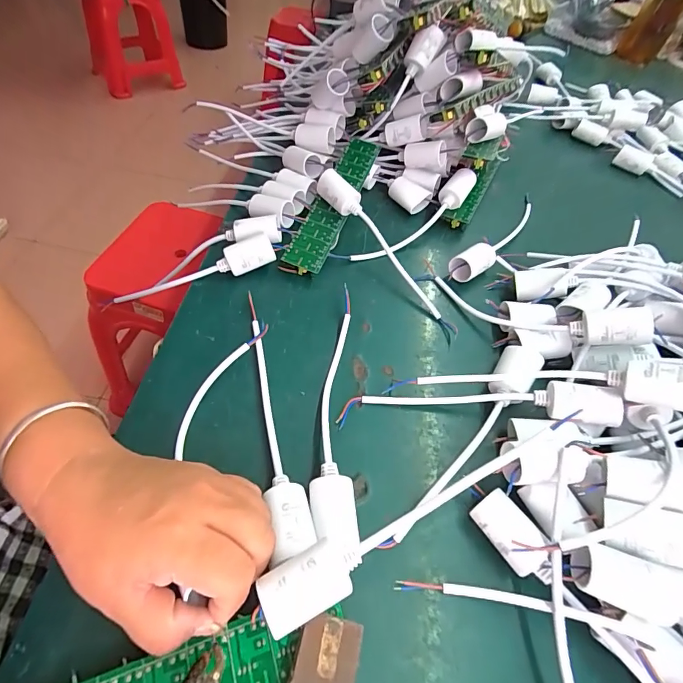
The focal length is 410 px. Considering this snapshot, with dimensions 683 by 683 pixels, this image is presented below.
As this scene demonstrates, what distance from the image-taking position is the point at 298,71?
0.58 meters

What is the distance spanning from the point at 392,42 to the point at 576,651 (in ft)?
1.77

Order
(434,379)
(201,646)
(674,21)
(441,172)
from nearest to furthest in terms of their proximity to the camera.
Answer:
(201,646) → (434,379) → (441,172) → (674,21)

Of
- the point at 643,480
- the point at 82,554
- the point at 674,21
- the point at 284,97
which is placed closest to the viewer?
the point at 82,554

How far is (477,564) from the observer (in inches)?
11.07

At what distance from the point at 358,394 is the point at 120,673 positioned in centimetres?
21.1

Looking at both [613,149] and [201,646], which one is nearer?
[201,646]

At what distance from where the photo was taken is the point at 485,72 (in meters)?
0.46

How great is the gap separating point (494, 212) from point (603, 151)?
28.4 cm

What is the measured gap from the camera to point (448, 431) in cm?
33.0

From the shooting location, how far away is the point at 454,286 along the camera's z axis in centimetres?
41.5

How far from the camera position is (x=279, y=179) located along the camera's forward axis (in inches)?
17.79

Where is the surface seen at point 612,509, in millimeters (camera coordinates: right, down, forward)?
(165, 101, 272)

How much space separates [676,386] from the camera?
27.6 cm

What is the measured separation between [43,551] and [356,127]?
1.683 ft

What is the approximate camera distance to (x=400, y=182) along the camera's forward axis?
1.557 feet

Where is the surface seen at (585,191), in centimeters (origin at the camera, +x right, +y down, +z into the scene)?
(34.5, -21.7, 58.5)

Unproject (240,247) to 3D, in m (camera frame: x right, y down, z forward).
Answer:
(-0.096, -0.090, 0.374)

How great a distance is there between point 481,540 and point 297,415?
0.15m

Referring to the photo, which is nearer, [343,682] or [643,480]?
[343,682]

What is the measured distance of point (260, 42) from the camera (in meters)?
0.62

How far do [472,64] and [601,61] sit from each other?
68.5 centimetres

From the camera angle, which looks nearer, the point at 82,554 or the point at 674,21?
the point at 82,554
